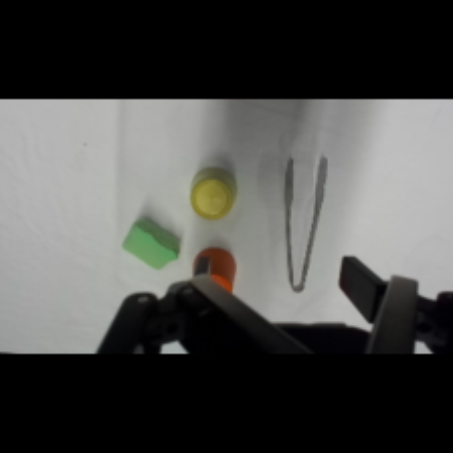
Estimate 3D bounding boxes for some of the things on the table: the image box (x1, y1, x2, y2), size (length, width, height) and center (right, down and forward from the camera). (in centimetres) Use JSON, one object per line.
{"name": "yellow cup", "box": [190, 168, 237, 220], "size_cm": [6.8, 6.1, 8.5], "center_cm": [-1.9, -5.2, 37.4]}
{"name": "green sponge", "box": [123, 218, 180, 269], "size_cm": [8.0, 7.0, 7.3], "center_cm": [-12.3, 3.3, 40.0]}

